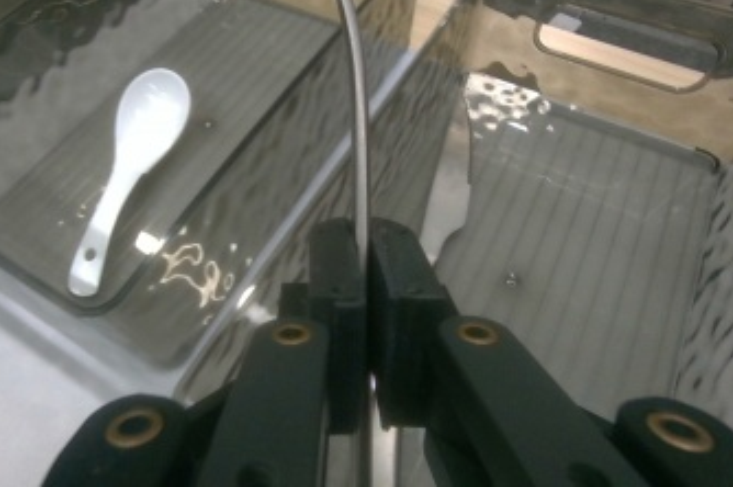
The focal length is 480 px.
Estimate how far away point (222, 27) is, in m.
0.336
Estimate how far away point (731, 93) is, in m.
0.235
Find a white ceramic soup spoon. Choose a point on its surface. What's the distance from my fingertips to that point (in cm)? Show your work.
Where the fingertips would meet: at (353, 252), depth: about 11.2 cm
White ceramic soup spoon: at (123, 167), depth: about 25.4 cm
Ahead = object depth - fingertip depth = 25.4 - 11.2 = 14.2 cm
Right of the fingertips: about -11.1 cm
Down from the fingertips: about -3.7 cm
Total distance = sqrt(ahead^2 + right^2 + down^2) = sqrt(14.2^2 + (-11.1)^2 + (-3.7)^2) = 18.4 cm
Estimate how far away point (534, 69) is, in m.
0.281
